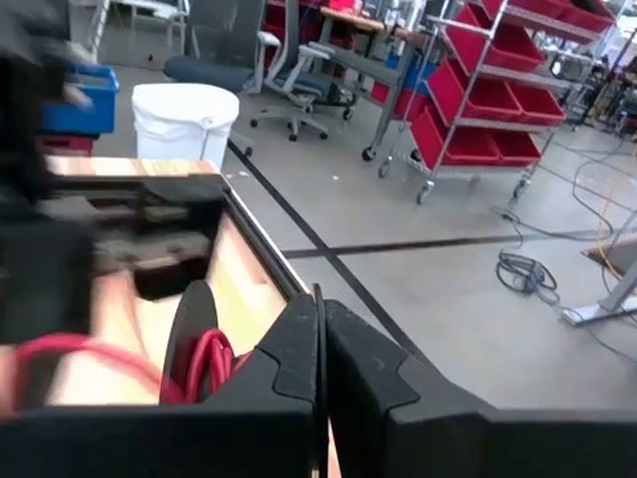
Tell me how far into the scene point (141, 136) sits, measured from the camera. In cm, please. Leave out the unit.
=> 166.0
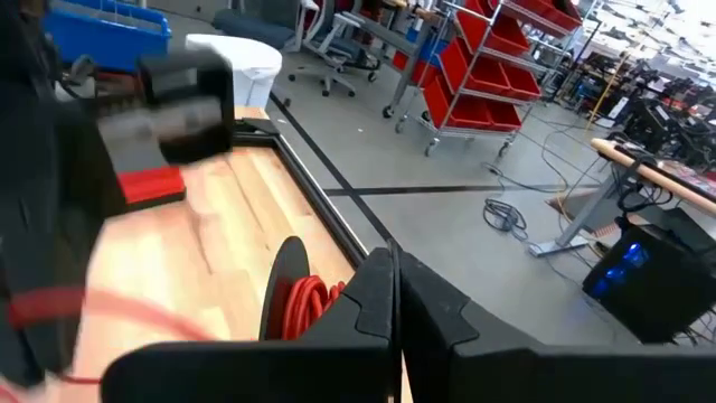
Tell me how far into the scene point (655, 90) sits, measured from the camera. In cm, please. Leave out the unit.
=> 452.0
